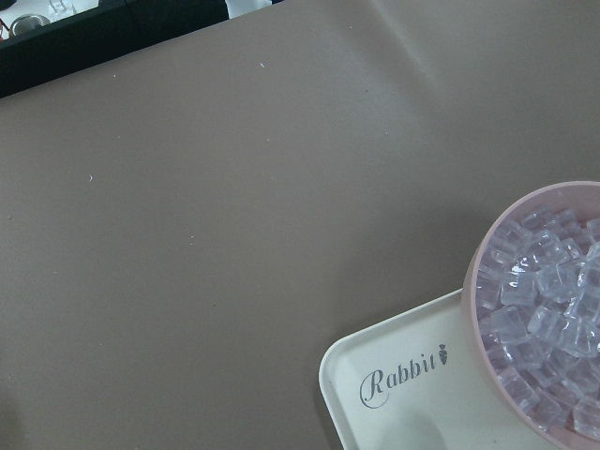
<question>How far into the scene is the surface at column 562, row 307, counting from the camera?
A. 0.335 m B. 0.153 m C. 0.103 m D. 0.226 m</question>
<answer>A. 0.335 m</answer>
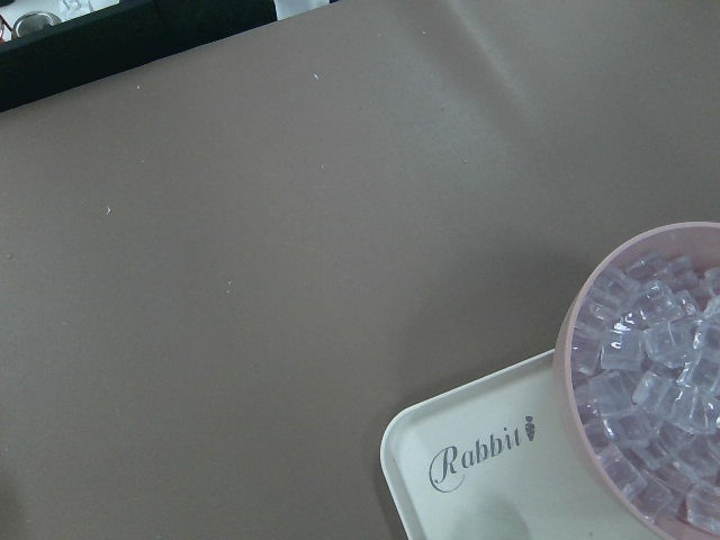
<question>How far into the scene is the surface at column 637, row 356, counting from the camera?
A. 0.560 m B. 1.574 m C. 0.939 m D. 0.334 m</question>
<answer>D. 0.334 m</answer>
